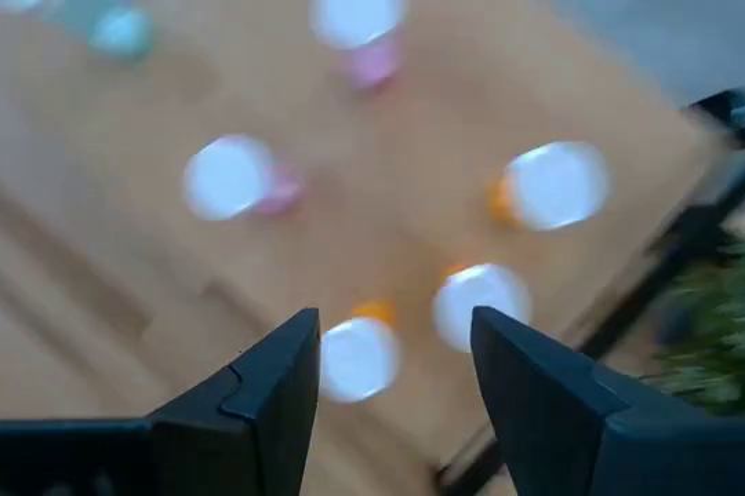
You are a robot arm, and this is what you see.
In the eye-in-hand camera, the up/down gap between the gripper's aim and the white-capped pink bottle at pixel (356, 25) is 73 mm up.
In the eye-in-hand camera, the up/down gap between the gripper's aim and the white cap at pixel (359, 346) is 29 mm down.
